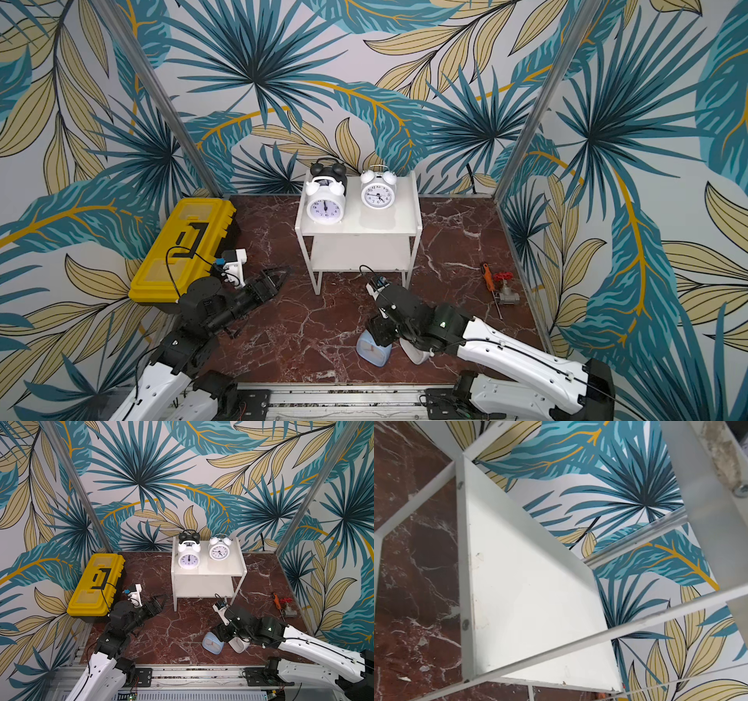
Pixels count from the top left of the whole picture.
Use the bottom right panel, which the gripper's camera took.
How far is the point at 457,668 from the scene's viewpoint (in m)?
0.354

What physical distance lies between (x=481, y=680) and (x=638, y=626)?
0.354ft

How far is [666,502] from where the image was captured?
890mm

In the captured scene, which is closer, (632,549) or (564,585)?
(564,585)

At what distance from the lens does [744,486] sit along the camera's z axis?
0.435ft

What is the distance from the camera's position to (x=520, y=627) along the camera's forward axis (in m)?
0.239

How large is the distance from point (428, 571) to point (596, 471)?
0.490m

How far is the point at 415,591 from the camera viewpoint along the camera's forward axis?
0.351m

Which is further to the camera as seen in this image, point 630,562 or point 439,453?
point 630,562

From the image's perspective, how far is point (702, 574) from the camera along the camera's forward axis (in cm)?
83.6

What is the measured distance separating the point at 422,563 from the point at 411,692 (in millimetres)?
168

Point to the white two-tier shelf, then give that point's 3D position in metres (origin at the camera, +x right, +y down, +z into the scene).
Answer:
(526,592), at (-0.035, 0.030, 0.271)

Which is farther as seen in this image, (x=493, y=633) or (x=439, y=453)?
(x=439, y=453)

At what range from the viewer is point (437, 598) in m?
0.379

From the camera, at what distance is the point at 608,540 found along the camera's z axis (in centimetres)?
97.3

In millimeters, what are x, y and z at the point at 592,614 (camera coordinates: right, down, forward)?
(45, 76, 412)

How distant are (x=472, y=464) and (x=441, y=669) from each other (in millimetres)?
234

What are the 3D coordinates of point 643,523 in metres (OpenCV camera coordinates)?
(0.258, -0.103, 0.947)
